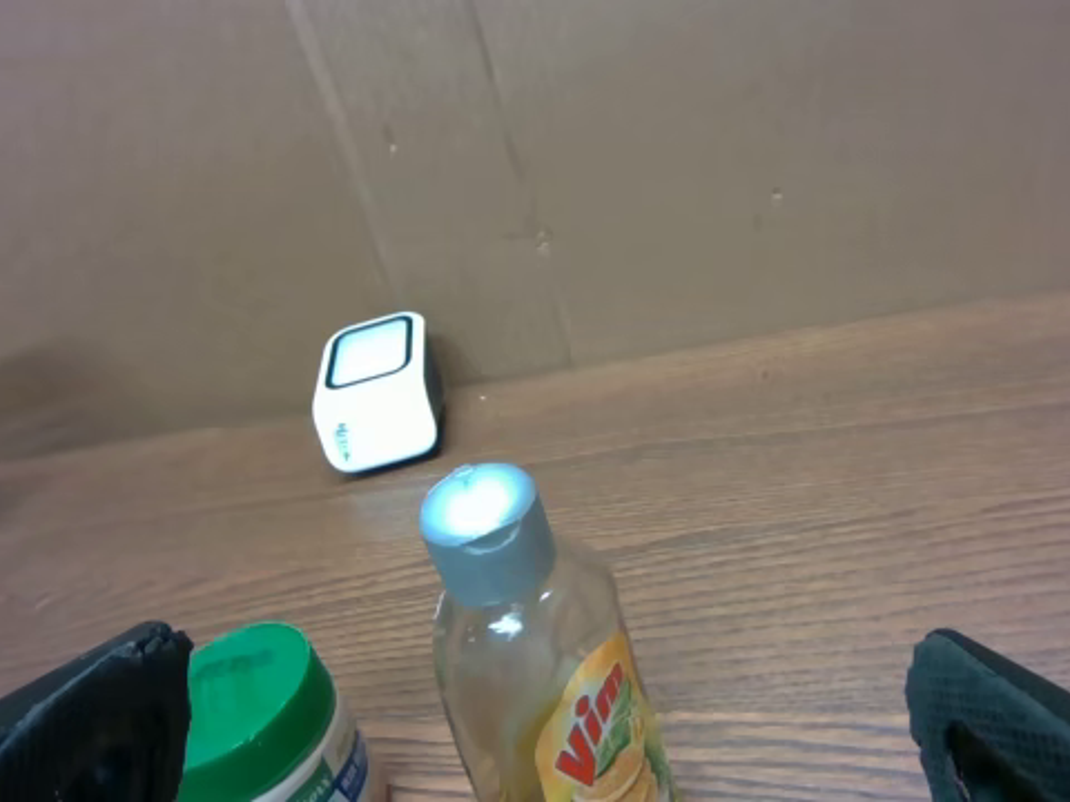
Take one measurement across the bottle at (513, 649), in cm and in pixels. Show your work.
True size: about 5.3 cm
Opposite edges: (438, 673), (621, 617)
Apparent size = sqrt((621 - 438)^2 + (673 - 617)^2) = 191 px
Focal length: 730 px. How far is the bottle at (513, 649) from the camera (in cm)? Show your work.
Depth = focal length * true size / apparent size = 730 * 5.3 / 191 = 20.3 cm
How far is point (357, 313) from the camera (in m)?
0.676
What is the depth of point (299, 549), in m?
0.498
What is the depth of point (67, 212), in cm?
69.0
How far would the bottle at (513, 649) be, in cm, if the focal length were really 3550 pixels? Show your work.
Depth = focal length * true size / apparent size = 3550 * 5.3 / 191 = 98.5 cm
